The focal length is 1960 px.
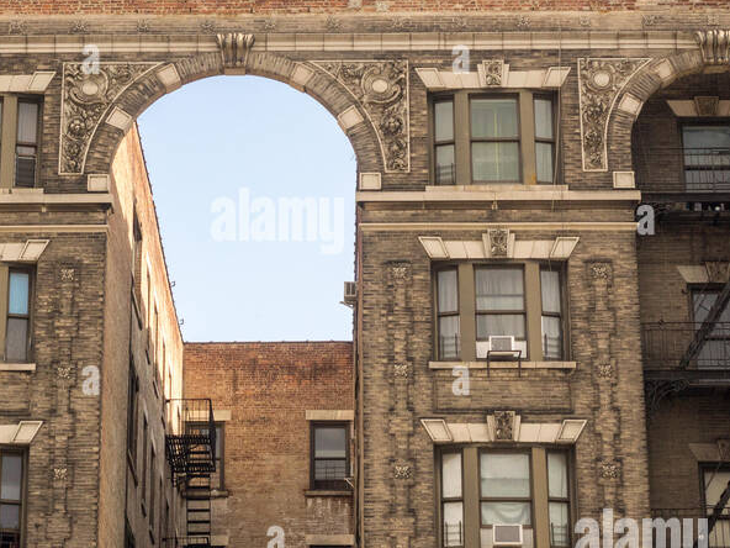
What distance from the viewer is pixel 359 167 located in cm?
3904

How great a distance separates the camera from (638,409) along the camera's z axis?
37859mm

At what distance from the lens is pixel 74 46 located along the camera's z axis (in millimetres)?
39662

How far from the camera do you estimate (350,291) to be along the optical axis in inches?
2115

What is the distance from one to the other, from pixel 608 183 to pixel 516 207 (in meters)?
1.92

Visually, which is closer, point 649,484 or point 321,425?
point 649,484

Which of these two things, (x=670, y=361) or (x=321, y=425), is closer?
(x=670, y=361)

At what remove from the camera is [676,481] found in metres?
39.1

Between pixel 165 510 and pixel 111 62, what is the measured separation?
19.1m

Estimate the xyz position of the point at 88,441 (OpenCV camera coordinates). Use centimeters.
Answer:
(-529, 319, 3720)

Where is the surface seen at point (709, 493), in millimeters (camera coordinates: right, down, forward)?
(6807, 4329, 39052)

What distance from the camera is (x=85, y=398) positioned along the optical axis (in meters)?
37.4

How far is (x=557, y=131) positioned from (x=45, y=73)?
10.4 m

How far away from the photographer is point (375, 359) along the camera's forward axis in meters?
37.8

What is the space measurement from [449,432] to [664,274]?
239 inches

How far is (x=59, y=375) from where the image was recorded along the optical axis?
37520 millimetres

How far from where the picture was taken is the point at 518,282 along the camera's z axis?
38.6m

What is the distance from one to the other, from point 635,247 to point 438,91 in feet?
16.5

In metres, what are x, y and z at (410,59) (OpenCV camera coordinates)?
(0.91, -4.33, 39.75)

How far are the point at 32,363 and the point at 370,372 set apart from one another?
652 centimetres

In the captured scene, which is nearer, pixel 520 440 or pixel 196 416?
pixel 520 440
